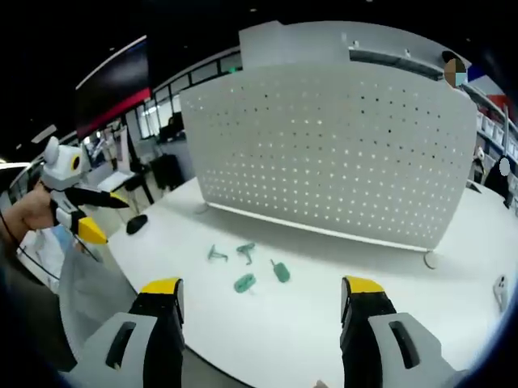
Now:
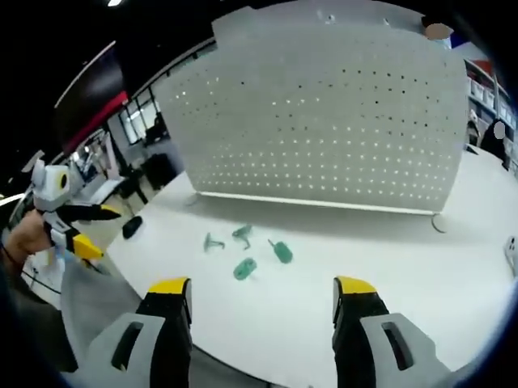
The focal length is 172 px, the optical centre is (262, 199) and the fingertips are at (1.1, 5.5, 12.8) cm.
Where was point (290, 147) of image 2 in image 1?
[301, 168]
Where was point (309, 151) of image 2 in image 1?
[319, 171]
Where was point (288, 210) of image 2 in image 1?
[291, 233]
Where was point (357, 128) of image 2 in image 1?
[368, 154]
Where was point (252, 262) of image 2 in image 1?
[252, 278]
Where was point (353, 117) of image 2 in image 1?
[364, 143]
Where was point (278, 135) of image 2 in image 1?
[290, 156]
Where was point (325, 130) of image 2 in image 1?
[337, 154]
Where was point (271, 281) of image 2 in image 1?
[269, 298]
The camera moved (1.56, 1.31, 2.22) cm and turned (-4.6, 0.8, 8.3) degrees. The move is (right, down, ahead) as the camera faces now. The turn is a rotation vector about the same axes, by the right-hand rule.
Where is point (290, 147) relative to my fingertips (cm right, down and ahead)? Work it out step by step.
Match in image 1: (301, 168)
Lens distortion: small
Corrected for the turn = (301, 168) rotated by (4.6, -0.8, -8.3) degrees = (293, 148)
Parallax in x = 293 - 290 = 3 px, too small to triangulate
Depth by eye ≈ 31.6 cm
Right of the camera ≈ 5.5 cm
Down from the camera ≈ -10.1 cm
From the fingertips = (right, down, depth) - fingertips = (5.5, -10.1, 31.6) - (1.1, 5.5, 12.8) = (4.4, -15.6, 18.8) cm
Between the fingers? no
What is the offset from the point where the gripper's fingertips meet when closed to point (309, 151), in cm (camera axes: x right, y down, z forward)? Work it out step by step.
Match in image 1: (319, 171)
Lens distortion: small
Corrected for the turn = (319, 171) rotated by (4.6, -0.8, -8.3) degrees = (312, 149)
Parallax in x = 312 - 309 = 3 px, too small to triangulate
Depth by eye ≈ 30.7 cm
Right of the camera ≈ 8.9 cm
Down from the camera ≈ -9.1 cm
From the fingertips = (right, down, depth) - fingertips = (8.9, -9.1, 30.7) - (1.1, 5.5, 12.8) = (7.8, -14.6, 17.9) cm
Between the fingers? no
